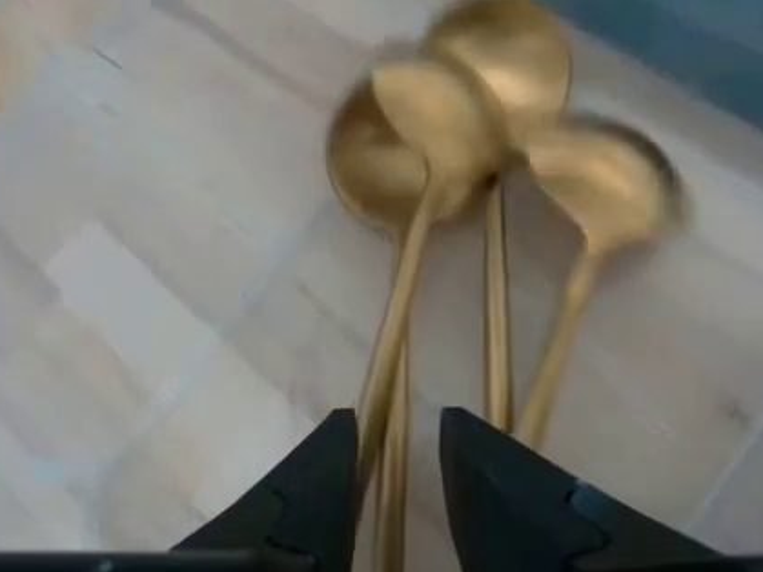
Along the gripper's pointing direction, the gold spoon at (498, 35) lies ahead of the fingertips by 0.06 m.
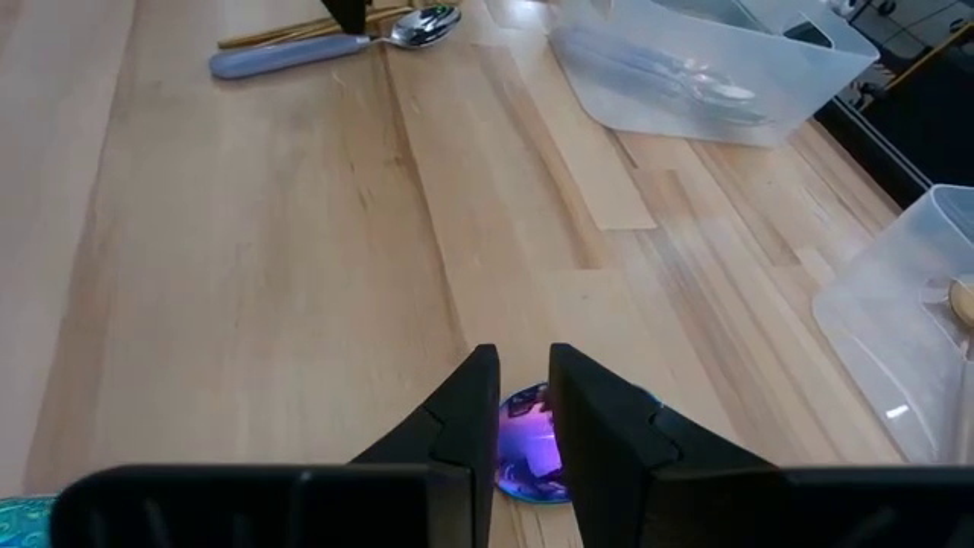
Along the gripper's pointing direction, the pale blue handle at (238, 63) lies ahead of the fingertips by 0.18 m.
